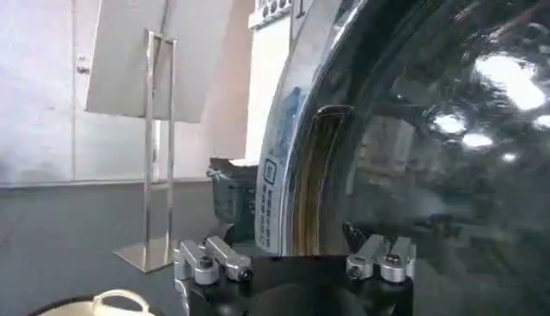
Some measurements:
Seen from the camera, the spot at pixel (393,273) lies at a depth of 5.3 inches.
